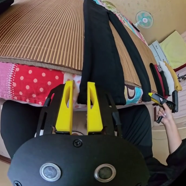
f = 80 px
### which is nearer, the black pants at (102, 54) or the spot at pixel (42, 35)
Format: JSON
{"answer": "spot at pixel (42, 35)"}

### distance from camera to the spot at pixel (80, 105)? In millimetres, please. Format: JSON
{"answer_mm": 168}

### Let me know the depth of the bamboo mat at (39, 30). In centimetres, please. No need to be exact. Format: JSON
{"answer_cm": 13}

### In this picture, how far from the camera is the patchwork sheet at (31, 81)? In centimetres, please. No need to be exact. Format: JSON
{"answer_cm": 11}

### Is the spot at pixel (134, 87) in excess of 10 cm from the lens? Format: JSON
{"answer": true}

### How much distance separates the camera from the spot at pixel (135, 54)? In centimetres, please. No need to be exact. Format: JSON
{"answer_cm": 38}

